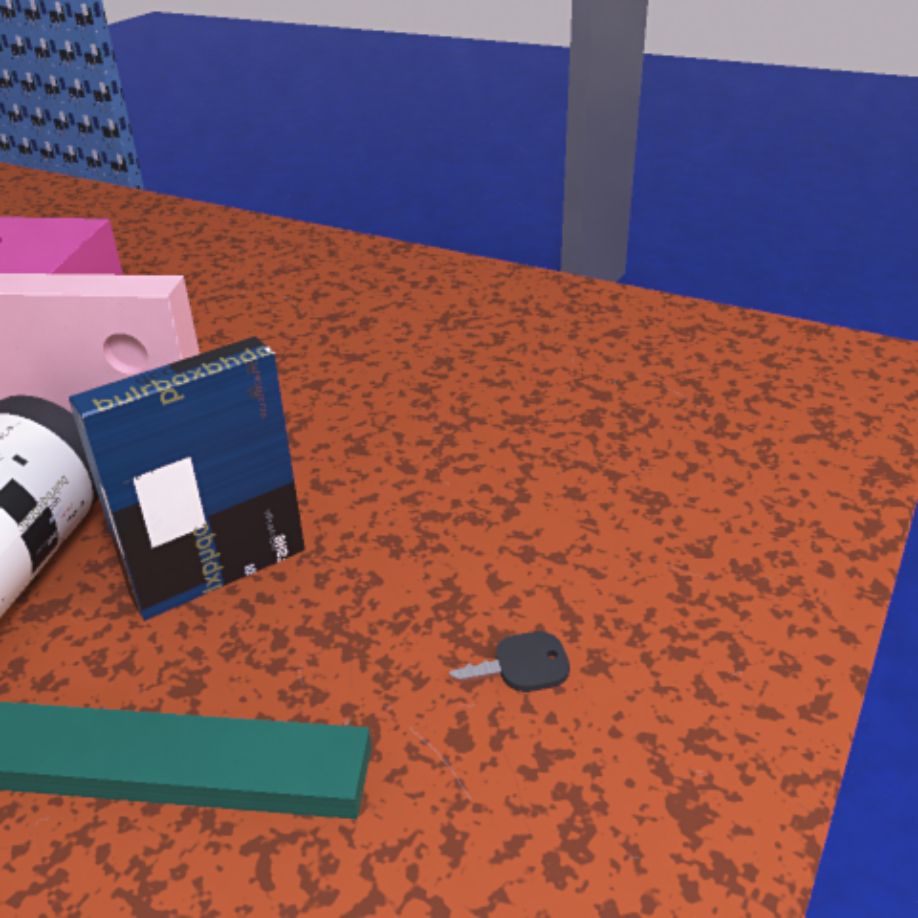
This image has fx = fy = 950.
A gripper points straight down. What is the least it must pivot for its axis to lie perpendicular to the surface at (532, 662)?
0°.
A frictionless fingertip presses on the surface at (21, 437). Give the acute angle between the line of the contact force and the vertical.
25°.
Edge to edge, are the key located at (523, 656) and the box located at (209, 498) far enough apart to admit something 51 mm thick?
Yes.
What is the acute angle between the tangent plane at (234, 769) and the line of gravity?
90°.
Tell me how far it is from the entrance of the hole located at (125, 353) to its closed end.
6 mm.
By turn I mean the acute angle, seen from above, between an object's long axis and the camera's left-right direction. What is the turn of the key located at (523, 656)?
12°.
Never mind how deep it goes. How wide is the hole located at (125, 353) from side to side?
21 mm.
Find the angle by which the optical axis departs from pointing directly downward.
54°.
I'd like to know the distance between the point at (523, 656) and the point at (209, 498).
133 mm.
